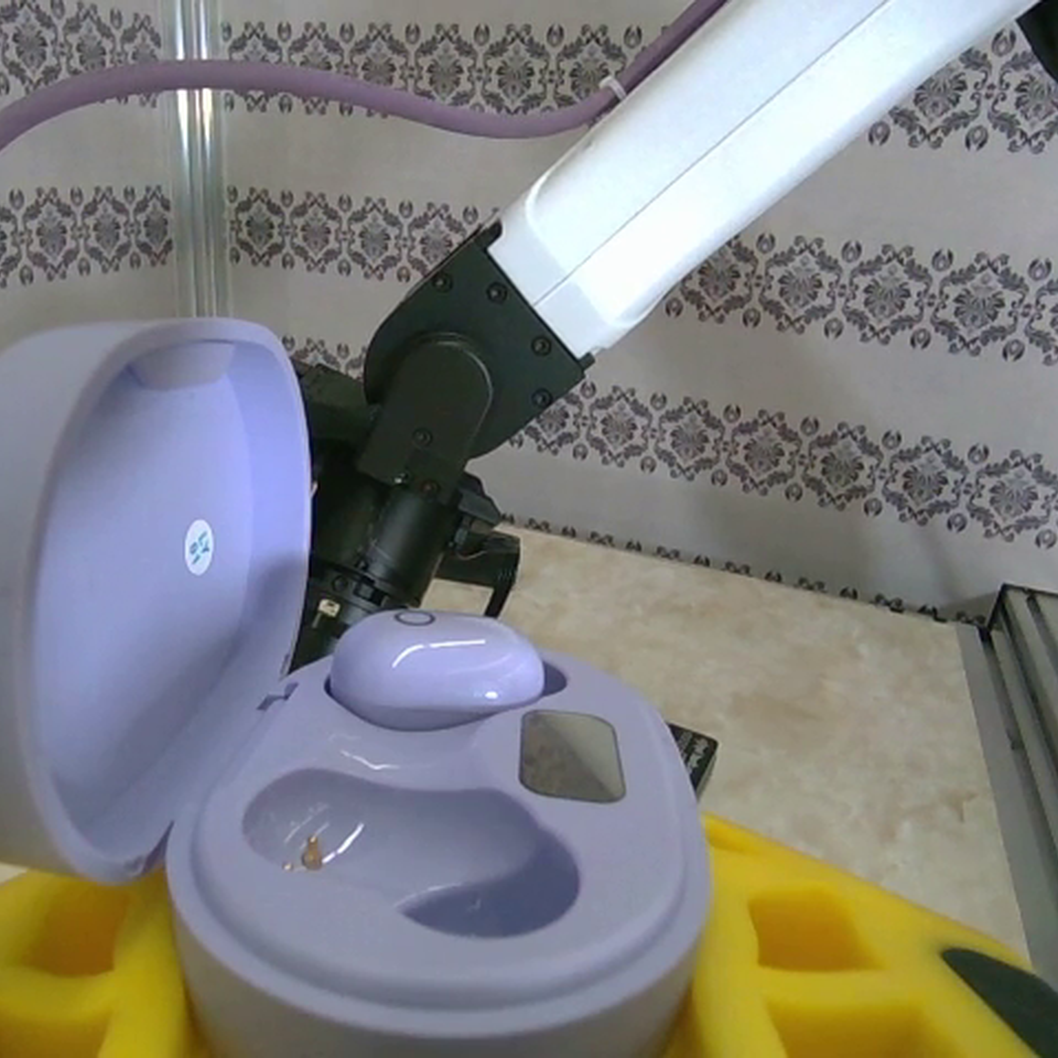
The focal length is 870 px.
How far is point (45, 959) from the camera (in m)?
0.06
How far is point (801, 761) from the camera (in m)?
0.45
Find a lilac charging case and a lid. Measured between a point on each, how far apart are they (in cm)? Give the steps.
Lilac charging case: pixel (501, 898), depth ≈ 6.2 cm
Lid: pixel (104, 567), depth ≈ 6.9 cm
Offset in the image plane ≈ 3.9 cm
Depth offset = 6.9 - 6.2 = 0.7 cm
Distance = √(offset in the image plane² + depth offset²) = √(3.9² + 0.7²) = 4.0 cm
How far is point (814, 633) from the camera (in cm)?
57.8
